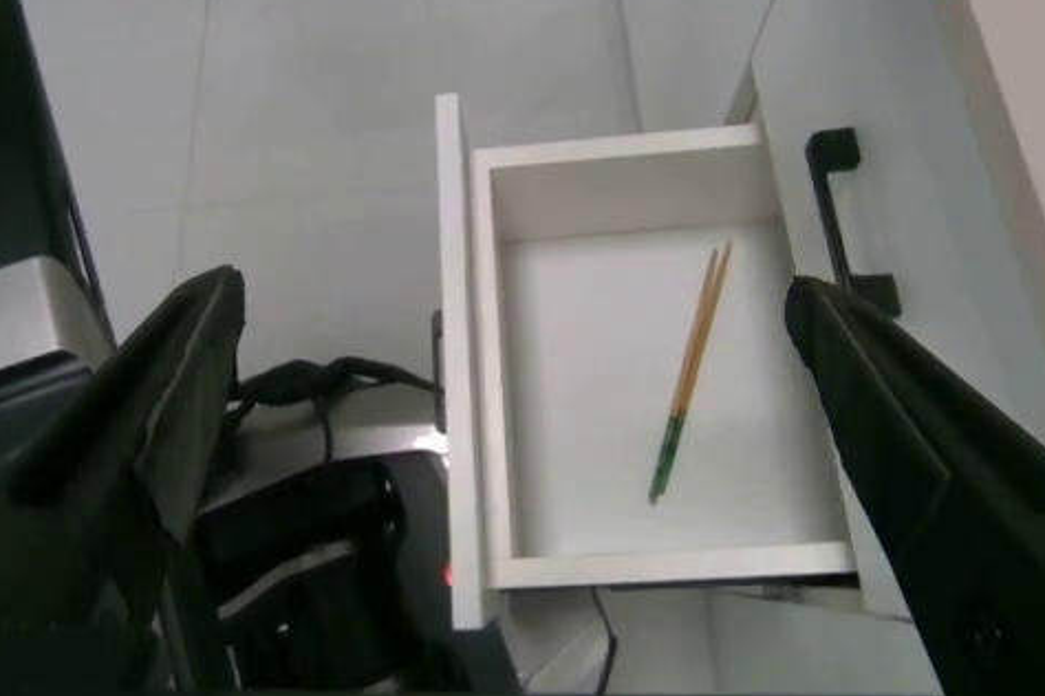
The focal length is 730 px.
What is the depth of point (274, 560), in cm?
82.9
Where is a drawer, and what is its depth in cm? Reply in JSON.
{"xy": [585, 223], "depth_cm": 64.7}
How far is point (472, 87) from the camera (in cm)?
122.8
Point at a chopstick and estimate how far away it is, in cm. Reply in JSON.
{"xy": [706, 305], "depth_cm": 65.4}
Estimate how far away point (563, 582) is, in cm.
48.5
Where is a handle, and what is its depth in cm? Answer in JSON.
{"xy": [834, 150], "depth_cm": 38.3}
